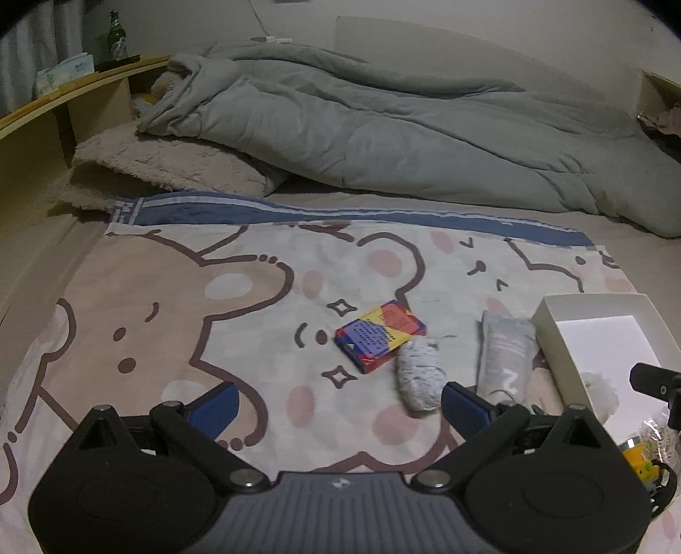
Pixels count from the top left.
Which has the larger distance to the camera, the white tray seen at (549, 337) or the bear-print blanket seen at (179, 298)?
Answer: bear-print blanket
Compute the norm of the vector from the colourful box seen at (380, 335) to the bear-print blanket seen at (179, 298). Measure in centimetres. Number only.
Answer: 26.6
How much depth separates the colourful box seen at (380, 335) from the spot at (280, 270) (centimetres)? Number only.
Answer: 7.7
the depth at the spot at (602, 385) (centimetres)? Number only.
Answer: 27.6
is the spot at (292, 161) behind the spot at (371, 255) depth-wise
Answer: Yes.
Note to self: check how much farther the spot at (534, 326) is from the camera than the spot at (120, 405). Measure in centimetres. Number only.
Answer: 10.3
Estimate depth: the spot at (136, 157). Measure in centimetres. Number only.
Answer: 44.2
